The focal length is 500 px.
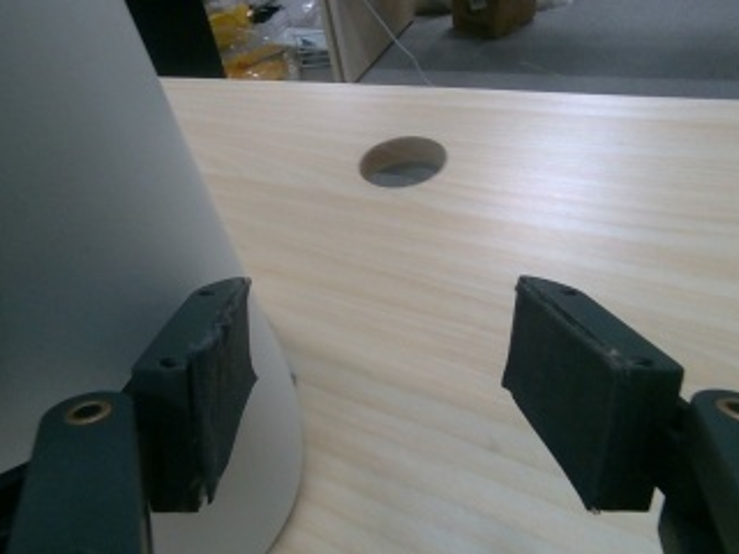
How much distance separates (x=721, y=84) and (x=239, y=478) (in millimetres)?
1712

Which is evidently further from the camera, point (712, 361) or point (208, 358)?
point (712, 361)

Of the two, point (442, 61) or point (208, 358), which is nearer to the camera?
point (208, 358)

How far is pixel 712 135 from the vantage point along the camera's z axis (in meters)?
0.27

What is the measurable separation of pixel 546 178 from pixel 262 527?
210mm

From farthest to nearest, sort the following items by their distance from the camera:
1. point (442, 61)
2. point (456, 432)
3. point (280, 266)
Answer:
1. point (442, 61)
2. point (280, 266)
3. point (456, 432)

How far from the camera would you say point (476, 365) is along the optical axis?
19.7cm

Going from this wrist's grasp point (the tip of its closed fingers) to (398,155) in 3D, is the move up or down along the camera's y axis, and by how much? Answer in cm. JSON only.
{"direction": "up", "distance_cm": 8.2}

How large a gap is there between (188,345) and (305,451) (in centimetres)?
12.3

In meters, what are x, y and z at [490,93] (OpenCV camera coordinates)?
(0.077, -0.118, 0.330)

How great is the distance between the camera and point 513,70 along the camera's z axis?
163.4cm

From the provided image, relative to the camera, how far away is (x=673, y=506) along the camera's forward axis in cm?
7.1

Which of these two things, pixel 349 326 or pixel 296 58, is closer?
pixel 349 326

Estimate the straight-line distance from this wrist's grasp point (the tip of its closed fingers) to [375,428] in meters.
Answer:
0.09

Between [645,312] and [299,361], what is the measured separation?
5.45 inches

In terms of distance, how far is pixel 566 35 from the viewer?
1.74 m

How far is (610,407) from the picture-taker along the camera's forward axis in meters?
0.07

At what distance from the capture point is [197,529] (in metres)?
0.13

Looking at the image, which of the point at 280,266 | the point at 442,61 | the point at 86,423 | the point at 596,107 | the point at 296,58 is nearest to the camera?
the point at 86,423

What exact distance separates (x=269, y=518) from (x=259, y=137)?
25.2cm

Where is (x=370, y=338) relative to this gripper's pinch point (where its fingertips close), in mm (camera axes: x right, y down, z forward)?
(-1, 19, 99)

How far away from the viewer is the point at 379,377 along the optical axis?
0.653 feet

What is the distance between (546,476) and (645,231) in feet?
0.41

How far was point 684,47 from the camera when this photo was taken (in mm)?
1569

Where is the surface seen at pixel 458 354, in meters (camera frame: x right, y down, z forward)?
(0.035, 0.031, 0.201)

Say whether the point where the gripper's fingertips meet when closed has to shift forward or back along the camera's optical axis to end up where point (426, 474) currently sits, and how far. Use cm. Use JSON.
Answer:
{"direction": "forward", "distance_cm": 5.9}

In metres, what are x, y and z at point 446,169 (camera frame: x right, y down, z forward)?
(0.042, -0.059, 0.282)
